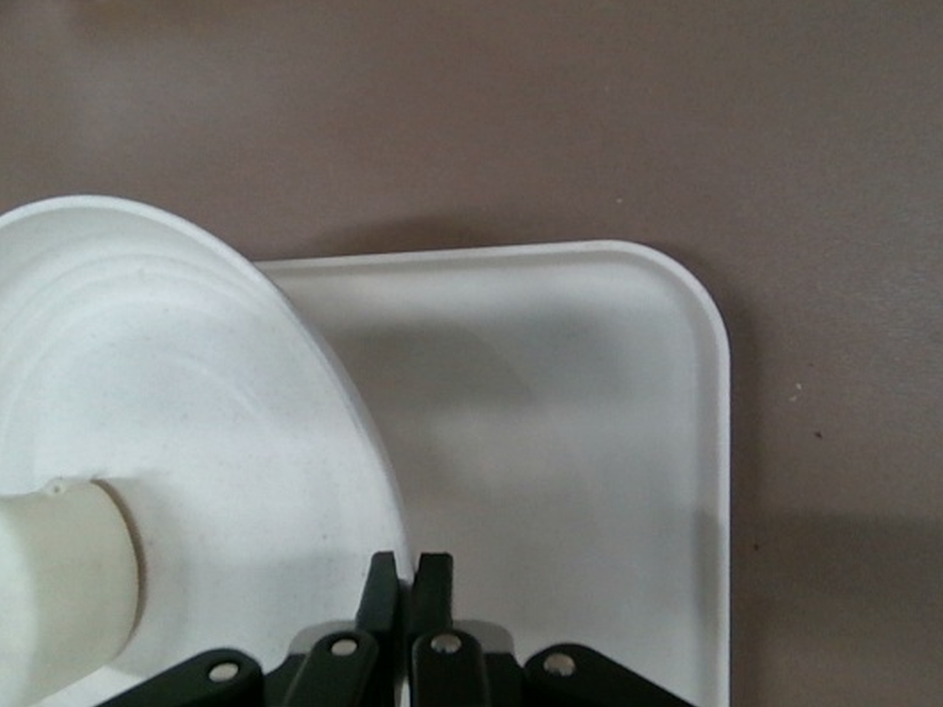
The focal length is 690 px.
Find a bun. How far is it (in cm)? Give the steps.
Location: (36, 594)
Edge pixels: (6, 496), (53, 693)
Span in pixels = sqrt((53 - 6)**2 + (693 - 496)**2) = 203 px
Actual span ~ 6.0 cm
Distance = focal length * actual span / span in pixels = 690 * 6.0 / 203 = 20.4 cm
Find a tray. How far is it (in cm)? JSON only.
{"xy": [595, 446], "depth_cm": 20.6}
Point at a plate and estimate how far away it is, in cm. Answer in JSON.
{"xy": [153, 357], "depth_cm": 21.8}
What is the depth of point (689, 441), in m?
0.196
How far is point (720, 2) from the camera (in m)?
0.196
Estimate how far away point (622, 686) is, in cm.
10.4
